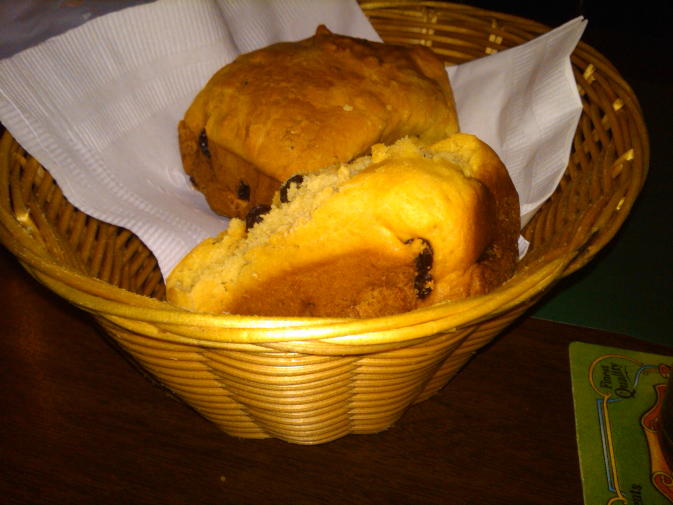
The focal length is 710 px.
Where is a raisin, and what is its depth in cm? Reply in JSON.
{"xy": [423, 271], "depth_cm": 21.5}
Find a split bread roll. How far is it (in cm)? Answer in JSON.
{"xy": [365, 238], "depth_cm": 21.0}
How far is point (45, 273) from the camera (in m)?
0.201
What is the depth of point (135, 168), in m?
0.295
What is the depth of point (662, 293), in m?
0.286
